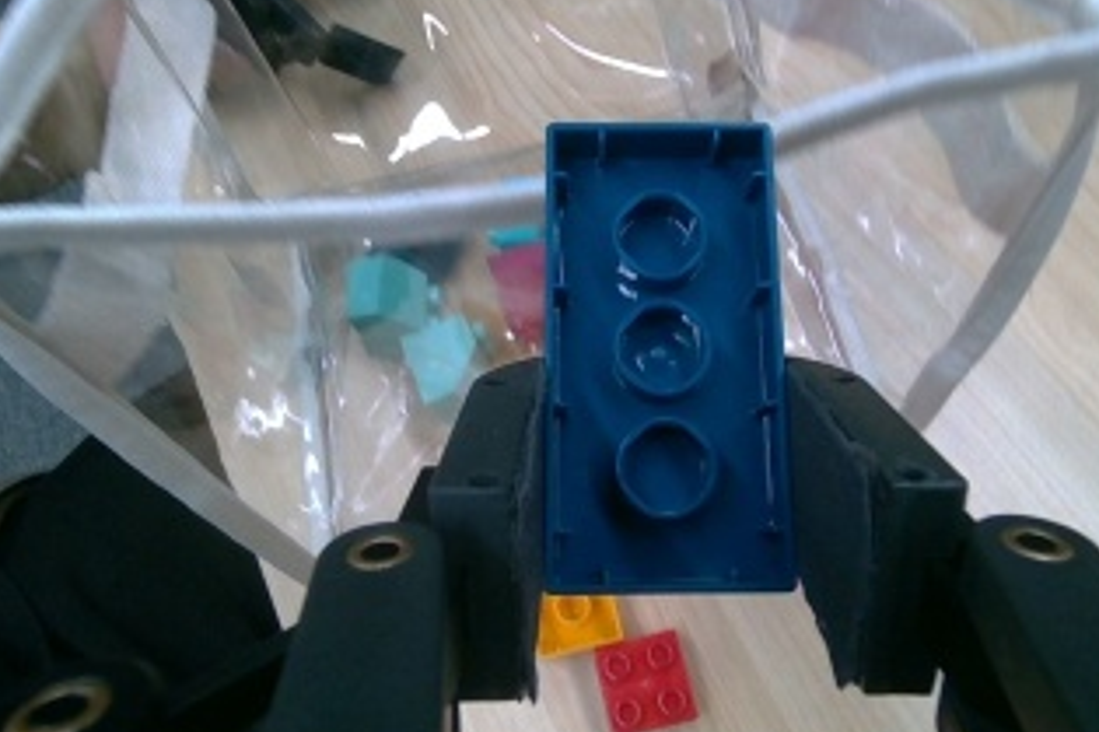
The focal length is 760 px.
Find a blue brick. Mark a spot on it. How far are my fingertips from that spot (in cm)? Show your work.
Where the fingertips would meet: pixel (661, 408), depth ≈ 11.2 cm
Blue brick: pixel (666, 408), depth ≈ 10.5 cm
Forward = object depth - fingertip depth = 10.5 - 11.2 = -0.7 cm
Right of the fingertips ≈ 0.0 cm
Down from the fingertips ≈ -0.1 cm
Total distance = √(forward² + right² + down²) = √((-0.7)² + 0.0² + (-0.1)²) = 0.7 cm
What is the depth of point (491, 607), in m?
0.074
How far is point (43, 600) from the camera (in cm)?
38.5
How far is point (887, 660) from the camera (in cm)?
7.6
